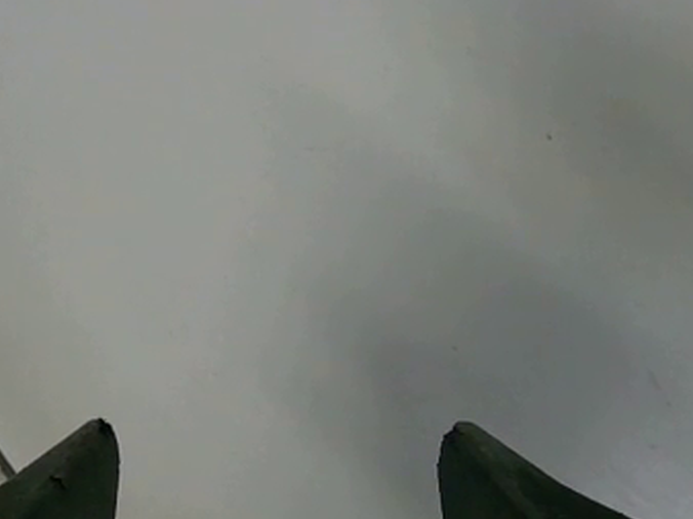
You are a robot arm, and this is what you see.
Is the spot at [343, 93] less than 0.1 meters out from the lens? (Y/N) N
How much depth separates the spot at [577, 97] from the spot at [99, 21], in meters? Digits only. 0.095
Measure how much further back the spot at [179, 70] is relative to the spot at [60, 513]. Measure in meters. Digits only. 0.198
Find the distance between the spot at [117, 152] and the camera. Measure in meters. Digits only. 0.321
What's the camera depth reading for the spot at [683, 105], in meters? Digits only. 0.215
